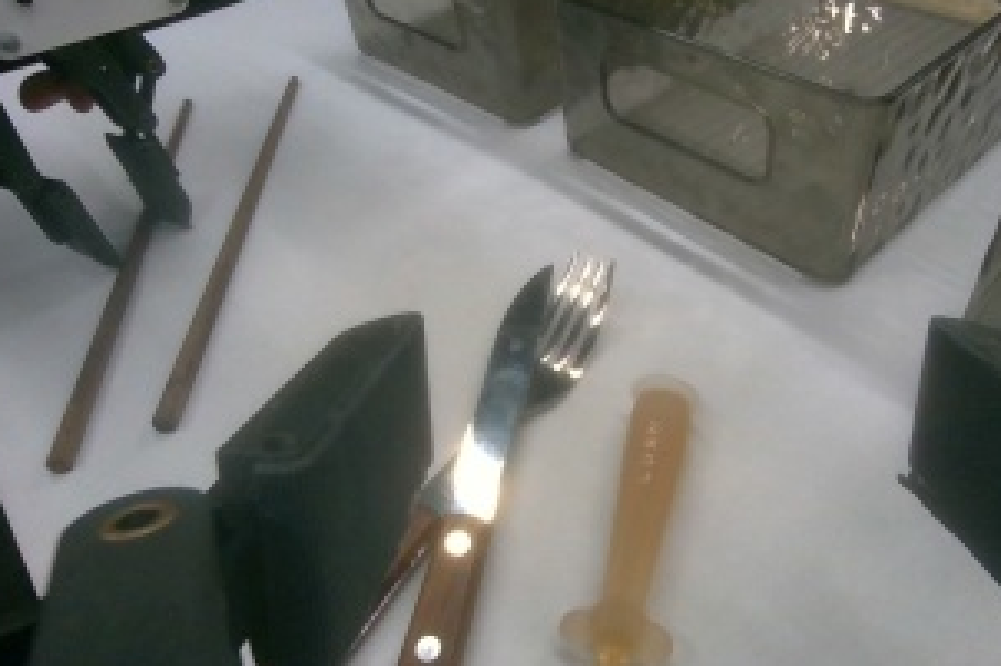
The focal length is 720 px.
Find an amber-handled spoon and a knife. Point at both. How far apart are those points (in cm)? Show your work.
Amber-handled spoon: pixel (608, 631), depth ≈ 17.3 cm
Knife: pixel (442, 614), depth ≈ 17.9 cm
Offset in the image plane ≈ 4.1 cm
Depth offset = 17.9 - 17.3 = 0.6 cm
Total distance = √(offset in the image plane² + depth offset²) = √(4.1² + 0.6²) = 4.1 cm
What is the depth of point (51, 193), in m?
0.270
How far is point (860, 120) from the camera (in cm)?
21.9
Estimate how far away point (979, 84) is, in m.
0.267
